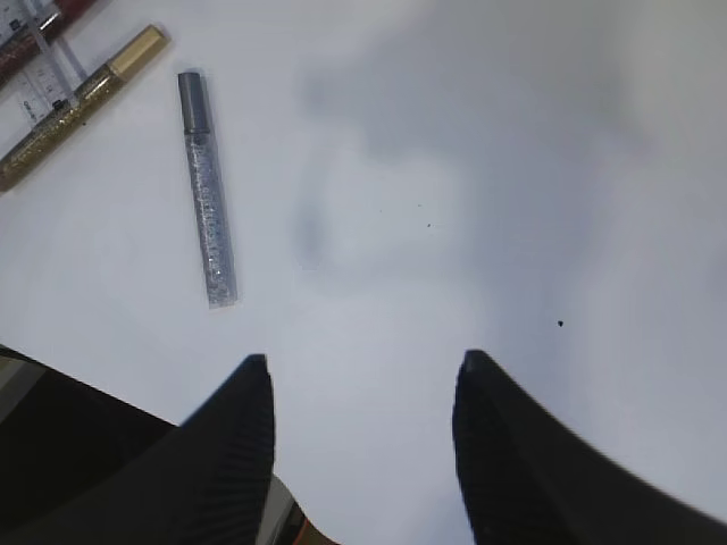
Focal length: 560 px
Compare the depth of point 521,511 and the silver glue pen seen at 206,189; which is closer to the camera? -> Point 521,511
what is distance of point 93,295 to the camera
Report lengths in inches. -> 13.0 inches
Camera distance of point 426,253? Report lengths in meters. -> 0.318 meters
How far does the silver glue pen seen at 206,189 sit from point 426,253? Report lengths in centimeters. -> 12.8 centimeters
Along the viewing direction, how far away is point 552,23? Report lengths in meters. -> 0.299 meters
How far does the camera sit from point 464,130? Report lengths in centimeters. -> 30.8 centimeters
